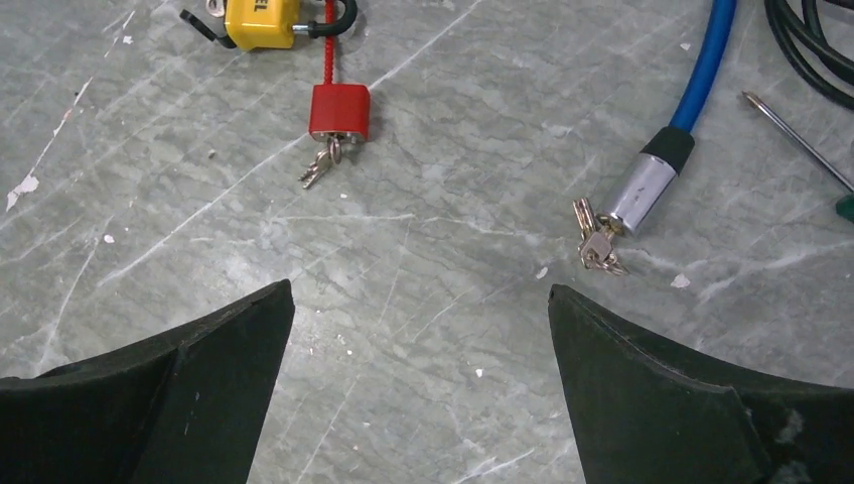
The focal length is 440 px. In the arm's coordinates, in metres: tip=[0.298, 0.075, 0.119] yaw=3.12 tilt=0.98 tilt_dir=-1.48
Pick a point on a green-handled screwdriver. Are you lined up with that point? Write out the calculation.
Green-handled screwdriver: pixel (808, 148)
Where the gripper would land if lowered straight down: (457, 290)
Error right in the picture ~ 0.189 m
Error up in the picture ~ 0.076 m
Picture right, in the arm's axes = (cos(yaw), sin(yaw)) = (cos(3.12), sin(3.12)) = (-1.000, 0.022)
Picture up, in the arm's axes = (-sin(yaw), cos(yaw)) = (-0.022, -1.000)
Move = error right * picture right + error up * picture up = 0.189 * (-1.000, 0.022) + 0.076 * (-0.022, -1.000) = (-0.191, -0.072) m
Target = tip + move = (0.298, 0.075) + (-0.191, -0.072) = (0.107, 0.003) m
Length of the move = sqrt((-0.191)**2 + (-0.072)**2) = 0.204 m
Lined up (within 0.02 m)? 0.204 >= 0.02, so no
